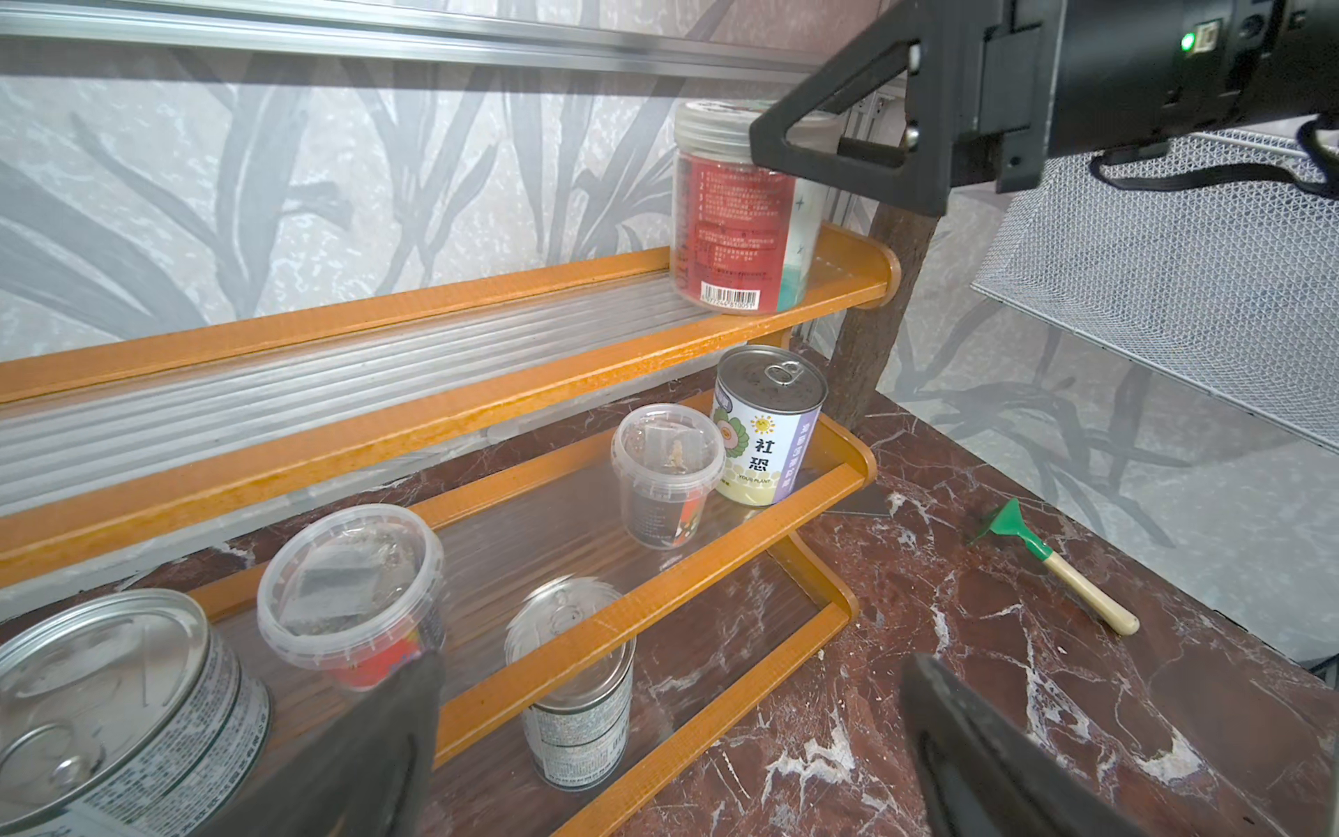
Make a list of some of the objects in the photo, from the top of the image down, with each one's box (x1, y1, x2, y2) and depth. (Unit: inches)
clear plastic container: [671, 100, 844, 314]; 9.2 in
wooden shelf rack: [0, 226, 900, 834]; 13.0 in
silver tin can: [712, 345, 828, 506]; 11.8 in
clear plastic container: [612, 405, 725, 549]; 11.1 in
clear plastic container: [257, 504, 444, 691]; 7.9 in
silver tin can: [506, 577, 635, 791]; 10.5 in

